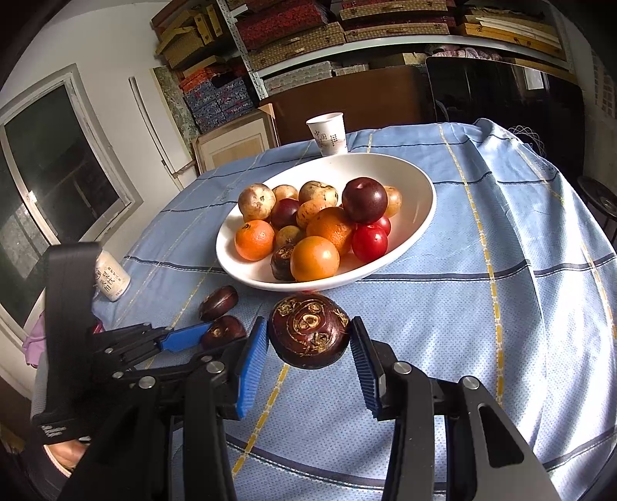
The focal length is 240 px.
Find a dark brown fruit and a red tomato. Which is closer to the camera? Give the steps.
Dark brown fruit: at (307, 326), depth: about 11.0 cm
Red tomato: at (369, 241), depth: about 18.5 cm
Comparison: 11.0 < 18.5
Closer to the camera: dark brown fruit
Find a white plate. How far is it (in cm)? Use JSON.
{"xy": [337, 169], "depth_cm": 33.9}
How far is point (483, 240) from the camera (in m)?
0.188
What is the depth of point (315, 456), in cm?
11.5
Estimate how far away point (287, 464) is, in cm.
11.4
